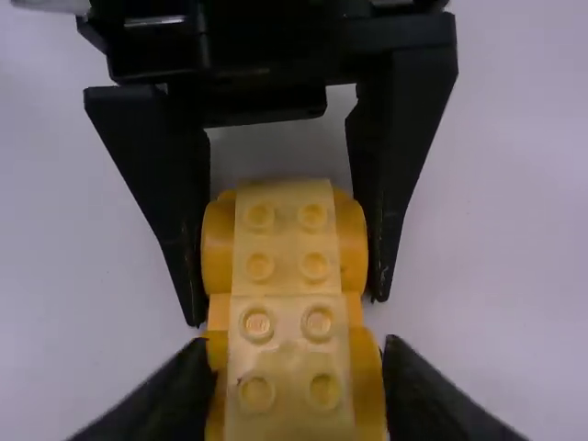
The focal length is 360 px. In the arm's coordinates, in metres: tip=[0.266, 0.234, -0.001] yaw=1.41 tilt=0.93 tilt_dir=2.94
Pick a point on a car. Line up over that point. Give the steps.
Car: pixel (287, 241)
Where the gripper would land: (297, 356)
Gap right in the picture ≈ -0.002 m
Gap up in the picture ≈ 0.033 m
Picture right, in the arm's axes = (cos(yaw), sin(yaw)) = (cos(1.41), sin(1.41)) = (0.160, 0.987)
Picture up, in the arm's axes = (-sin(yaw), cos(yaw)) = (-0.987, 0.160)
Move = gap right × picture right + gap up × picture up = -0.002 × (0.160, 0.987) + 0.033 × (-0.987, 0.160) = (-0.033, 0.003) m
Goal = tip + move = (0.266, 0.234) + (-0.033, 0.003) = (0.233, 0.237) m
Length of the move = √((-0.033)² + 0.003²) = 0.033 m
Lined up to begin with (within 0.02 m)? 0.033 ≥ 0.02, so no
